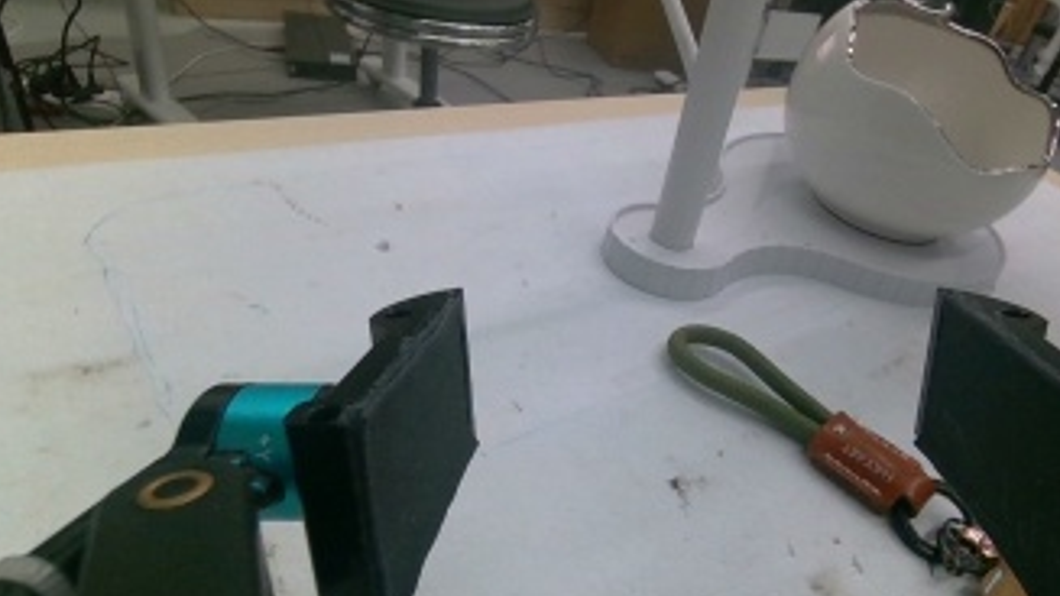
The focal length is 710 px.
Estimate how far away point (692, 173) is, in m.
0.293
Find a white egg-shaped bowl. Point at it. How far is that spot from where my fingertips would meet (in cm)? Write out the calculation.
Where the fingertips would meet: pixel (695, 377), depth ≈ 11.4 cm
White egg-shaped bowl: pixel (925, 137), depth ≈ 31.1 cm
Ahead = object depth − fingertip depth = 31.1 − 11.4 = 19.7 cm
Right of the fingertips ≈ 11.9 cm
Down from the fingertips ≈ -9.3 cm
Total distance = √(ahead² + right² + down²) = √(19.7² + 11.9² + (-9.3)²) = 24.8 cm
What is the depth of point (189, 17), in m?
2.078
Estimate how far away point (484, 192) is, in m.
0.340
